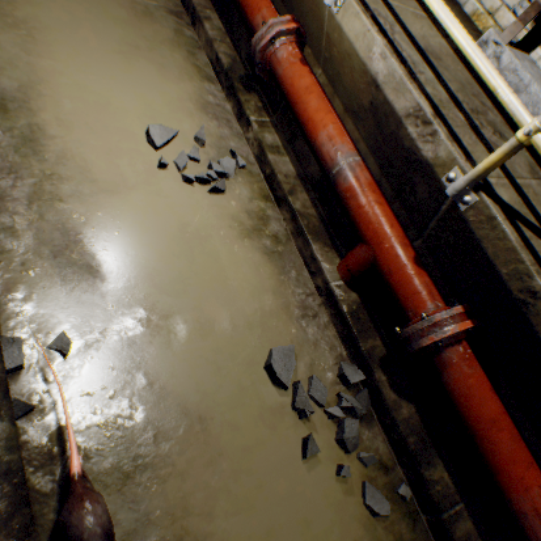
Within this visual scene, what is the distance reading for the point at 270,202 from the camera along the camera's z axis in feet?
8.89

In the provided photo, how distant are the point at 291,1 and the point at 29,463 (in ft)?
9.61

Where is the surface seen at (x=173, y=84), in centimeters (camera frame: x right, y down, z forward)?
(-66, -122, 284)

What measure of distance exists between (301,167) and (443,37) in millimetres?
1069

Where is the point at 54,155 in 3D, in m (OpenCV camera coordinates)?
(-1.09, -0.57, 2.06)

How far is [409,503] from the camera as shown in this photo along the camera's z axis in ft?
6.74

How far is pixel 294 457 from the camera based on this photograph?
1866 mm

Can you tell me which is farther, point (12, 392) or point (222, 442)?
point (222, 442)

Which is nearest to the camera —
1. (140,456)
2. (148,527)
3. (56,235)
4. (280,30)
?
(148,527)

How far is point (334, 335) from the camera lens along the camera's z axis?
94.0 inches

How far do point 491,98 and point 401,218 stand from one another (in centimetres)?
84

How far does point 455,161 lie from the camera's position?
1893 mm

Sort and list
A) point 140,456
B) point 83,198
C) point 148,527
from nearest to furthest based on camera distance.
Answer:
point 148,527 < point 140,456 < point 83,198

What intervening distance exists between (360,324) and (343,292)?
0.20 m

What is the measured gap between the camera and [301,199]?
267 cm

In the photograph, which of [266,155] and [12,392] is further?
[266,155]

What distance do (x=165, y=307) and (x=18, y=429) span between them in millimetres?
788

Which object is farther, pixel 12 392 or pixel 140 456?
pixel 140 456

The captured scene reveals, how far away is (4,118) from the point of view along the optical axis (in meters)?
2.03

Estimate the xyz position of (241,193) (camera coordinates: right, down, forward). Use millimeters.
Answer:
(-189, -466, 2617)

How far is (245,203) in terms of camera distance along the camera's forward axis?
2587 mm

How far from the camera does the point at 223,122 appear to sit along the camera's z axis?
2.89m

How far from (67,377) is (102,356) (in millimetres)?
162
